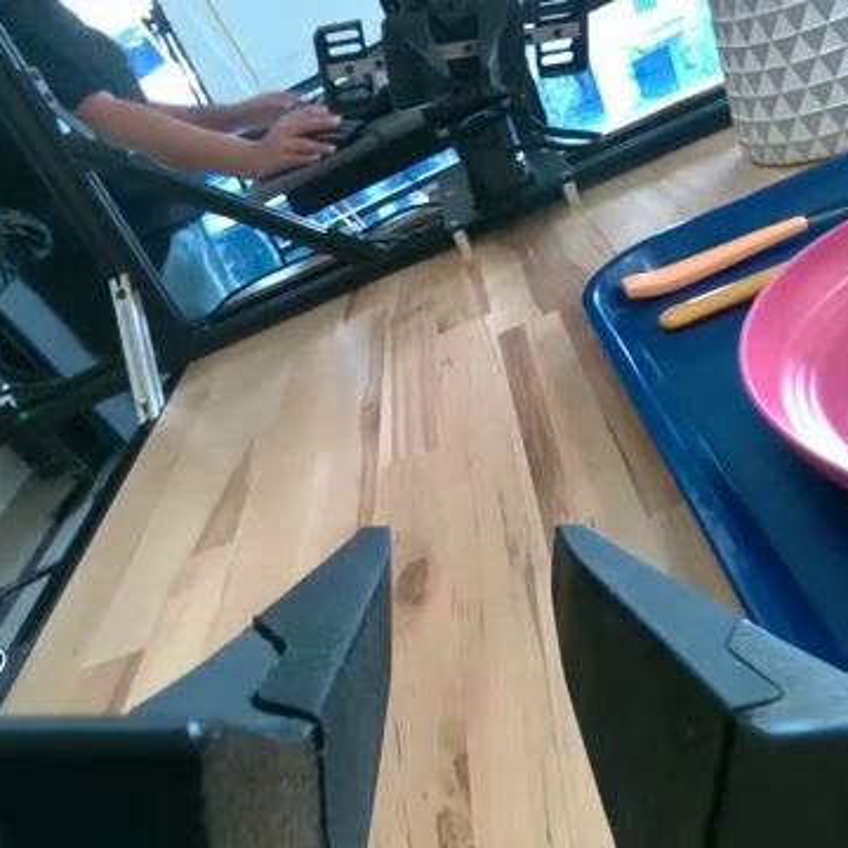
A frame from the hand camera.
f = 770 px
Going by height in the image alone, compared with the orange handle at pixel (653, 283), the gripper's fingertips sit lower.
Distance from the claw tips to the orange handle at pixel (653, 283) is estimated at 0.397m.
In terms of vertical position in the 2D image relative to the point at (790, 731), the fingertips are further up.
